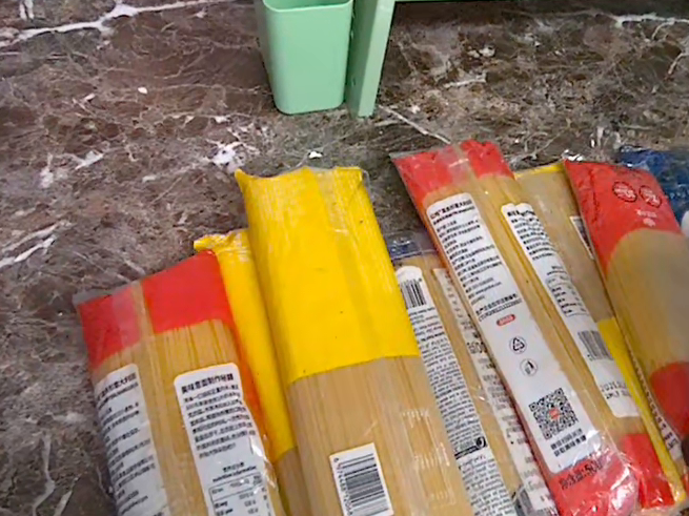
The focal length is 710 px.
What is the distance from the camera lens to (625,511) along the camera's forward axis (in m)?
0.389

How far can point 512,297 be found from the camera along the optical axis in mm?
454

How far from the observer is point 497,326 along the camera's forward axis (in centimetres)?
44.6

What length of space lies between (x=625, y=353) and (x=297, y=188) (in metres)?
0.242

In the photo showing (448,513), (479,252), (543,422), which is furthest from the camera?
(479,252)

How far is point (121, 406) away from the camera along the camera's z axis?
41.5 cm

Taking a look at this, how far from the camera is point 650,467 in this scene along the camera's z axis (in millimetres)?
400

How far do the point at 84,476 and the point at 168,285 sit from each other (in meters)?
0.108

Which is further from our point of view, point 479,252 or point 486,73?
point 486,73

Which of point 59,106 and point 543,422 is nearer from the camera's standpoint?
point 543,422

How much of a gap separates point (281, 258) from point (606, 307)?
0.226 metres

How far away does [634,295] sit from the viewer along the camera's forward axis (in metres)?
0.454

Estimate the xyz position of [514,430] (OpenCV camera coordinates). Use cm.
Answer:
(10.7, 10.0, 42.2)

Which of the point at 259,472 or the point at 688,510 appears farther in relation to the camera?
the point at 688,510

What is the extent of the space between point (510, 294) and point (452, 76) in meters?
0.247

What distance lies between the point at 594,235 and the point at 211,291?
10.46 inches

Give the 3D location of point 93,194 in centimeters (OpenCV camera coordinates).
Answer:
(-16.2, -3.9, 52.4)

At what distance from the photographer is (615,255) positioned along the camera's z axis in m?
0.479

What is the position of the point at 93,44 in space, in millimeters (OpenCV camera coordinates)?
(-185, -153, 600)

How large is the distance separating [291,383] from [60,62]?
32.0 cm

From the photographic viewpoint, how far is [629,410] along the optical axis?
412 millimetres

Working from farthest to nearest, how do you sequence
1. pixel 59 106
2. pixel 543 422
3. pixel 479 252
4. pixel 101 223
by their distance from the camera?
pixel 59 106
pixel 101 223
pixel 479 252
pixel 543 422

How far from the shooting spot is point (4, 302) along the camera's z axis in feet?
1.560
